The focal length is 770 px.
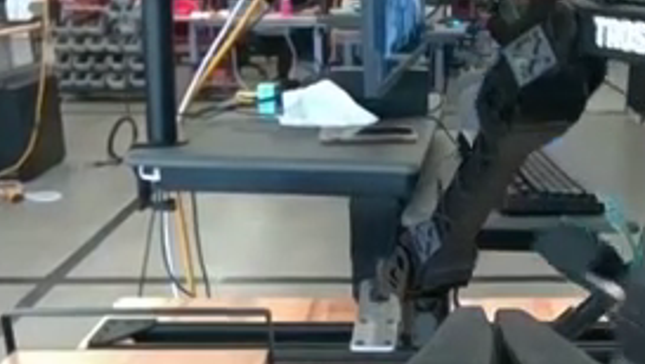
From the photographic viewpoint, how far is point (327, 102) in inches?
42.97

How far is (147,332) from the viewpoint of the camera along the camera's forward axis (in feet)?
2.788

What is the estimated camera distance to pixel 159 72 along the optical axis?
3.180 feet

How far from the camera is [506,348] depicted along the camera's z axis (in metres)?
0.088

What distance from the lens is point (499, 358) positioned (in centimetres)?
8.8
